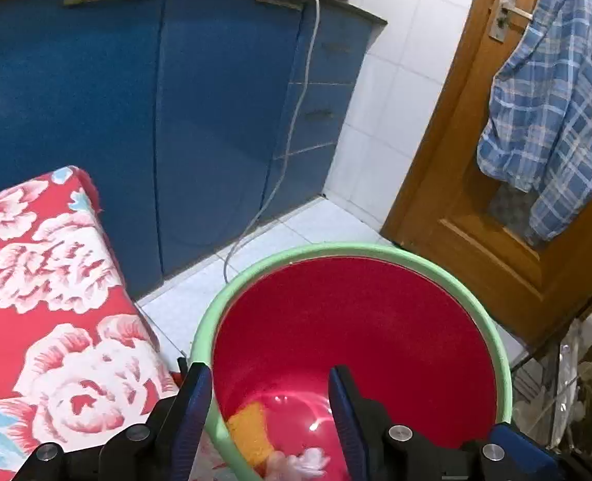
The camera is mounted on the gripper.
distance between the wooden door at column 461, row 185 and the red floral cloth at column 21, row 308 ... 43 inches
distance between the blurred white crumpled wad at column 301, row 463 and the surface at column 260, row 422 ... 3 inches
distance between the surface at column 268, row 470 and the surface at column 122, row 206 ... 22 inches
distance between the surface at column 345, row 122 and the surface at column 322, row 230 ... 17 inches
